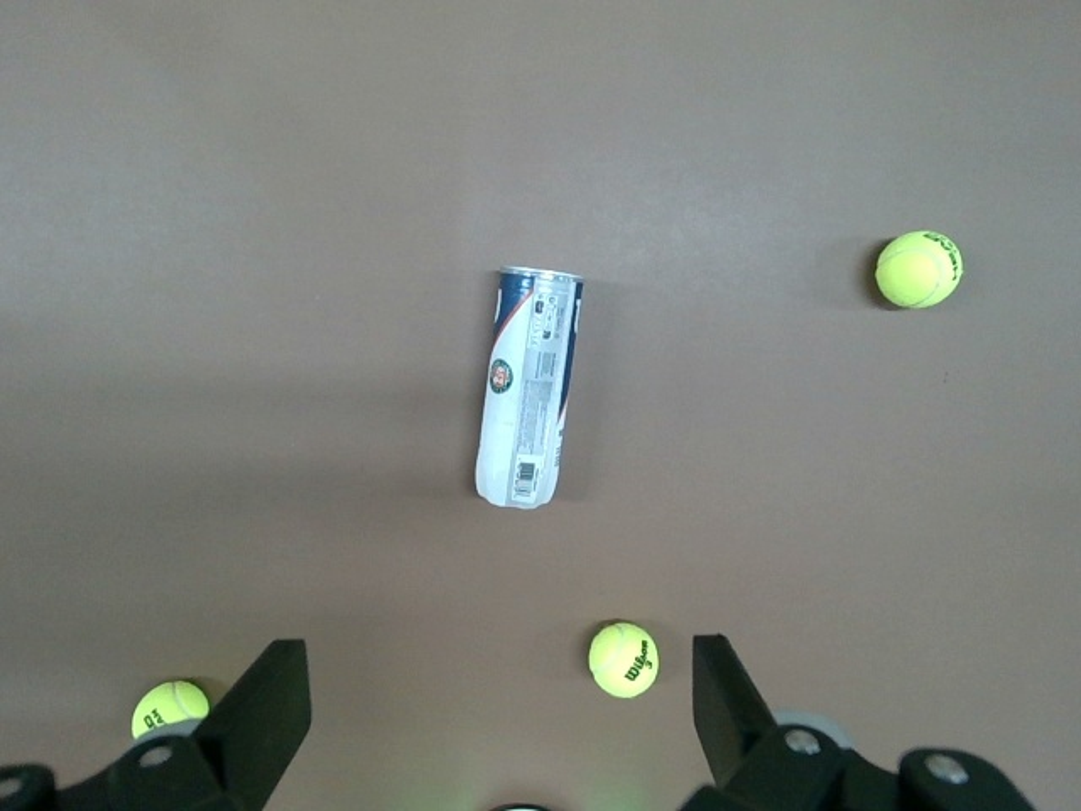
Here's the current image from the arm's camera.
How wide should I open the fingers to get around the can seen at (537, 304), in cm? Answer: 6.7 centimeters
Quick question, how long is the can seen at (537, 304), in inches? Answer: 8.1 inches
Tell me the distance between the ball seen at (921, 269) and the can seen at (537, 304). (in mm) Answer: 328 millimeters
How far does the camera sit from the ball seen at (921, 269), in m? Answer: 0.552 meters
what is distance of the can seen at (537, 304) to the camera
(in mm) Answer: 545 millimeters
